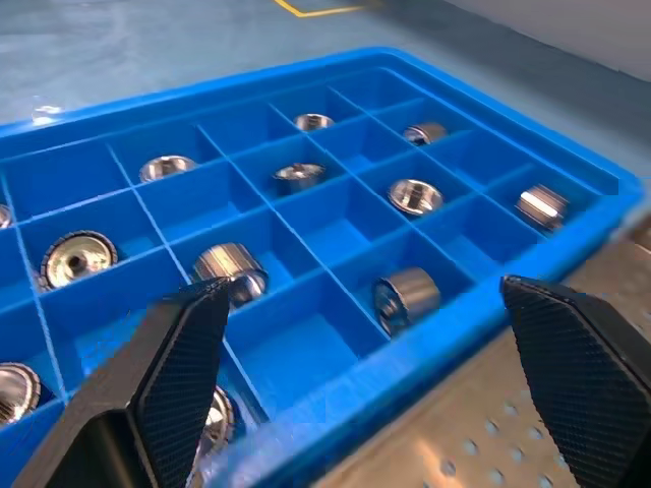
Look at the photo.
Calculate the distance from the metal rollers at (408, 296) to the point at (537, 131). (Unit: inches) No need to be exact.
Approximately 6in.
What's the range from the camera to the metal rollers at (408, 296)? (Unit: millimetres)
Approximately 183mm.
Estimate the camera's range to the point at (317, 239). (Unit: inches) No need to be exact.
Approximately 10in.
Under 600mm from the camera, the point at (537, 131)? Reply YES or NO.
YES.
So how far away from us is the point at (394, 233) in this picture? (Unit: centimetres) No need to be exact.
Approximately 21cm.
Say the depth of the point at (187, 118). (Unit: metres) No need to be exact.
Approximately 0.27m.
